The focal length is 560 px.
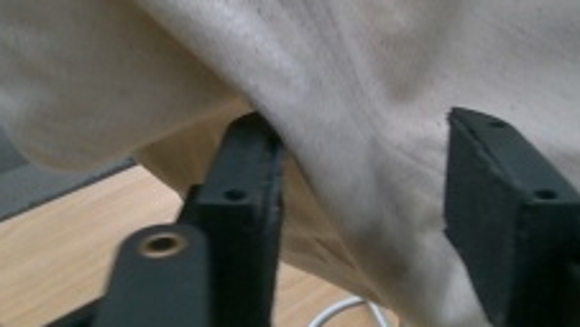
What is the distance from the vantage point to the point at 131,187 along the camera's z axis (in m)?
0.567

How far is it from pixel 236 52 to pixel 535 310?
0.201 ft

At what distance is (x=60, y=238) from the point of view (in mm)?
508

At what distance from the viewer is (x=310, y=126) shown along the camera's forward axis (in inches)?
4.10

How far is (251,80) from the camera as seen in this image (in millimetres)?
96

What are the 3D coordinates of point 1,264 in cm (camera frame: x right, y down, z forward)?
(-24.3, 8.4, 48.1)

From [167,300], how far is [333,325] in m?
0.384

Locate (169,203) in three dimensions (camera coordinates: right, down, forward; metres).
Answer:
(-0.116, 0.037, 0.548)

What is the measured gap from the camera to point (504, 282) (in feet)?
0.263

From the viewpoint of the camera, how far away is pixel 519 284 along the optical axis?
3.06 inches

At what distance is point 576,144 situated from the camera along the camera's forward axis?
0.567 ft

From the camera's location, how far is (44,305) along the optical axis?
44.6 cm

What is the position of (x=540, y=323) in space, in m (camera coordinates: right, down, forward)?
(0.036, 0.023, 0.079)

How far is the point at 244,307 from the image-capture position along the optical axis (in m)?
0.078

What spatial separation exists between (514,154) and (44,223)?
0.513m
